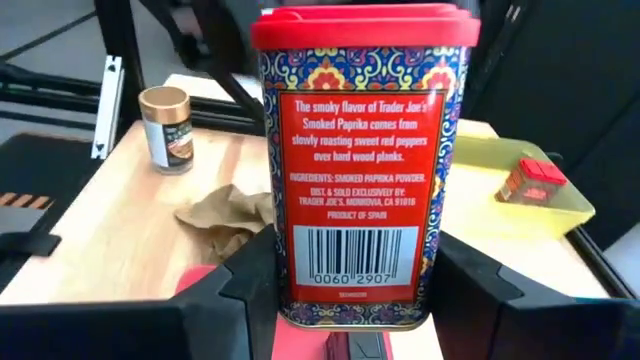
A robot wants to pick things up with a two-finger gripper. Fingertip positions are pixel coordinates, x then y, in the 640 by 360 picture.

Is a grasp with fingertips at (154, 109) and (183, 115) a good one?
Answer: No

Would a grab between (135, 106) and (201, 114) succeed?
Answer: Yes

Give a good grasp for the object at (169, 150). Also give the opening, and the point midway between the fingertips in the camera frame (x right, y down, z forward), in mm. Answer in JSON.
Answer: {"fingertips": [[136, 108], [198, 118]], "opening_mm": 81, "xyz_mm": [-203, -91, 426]}

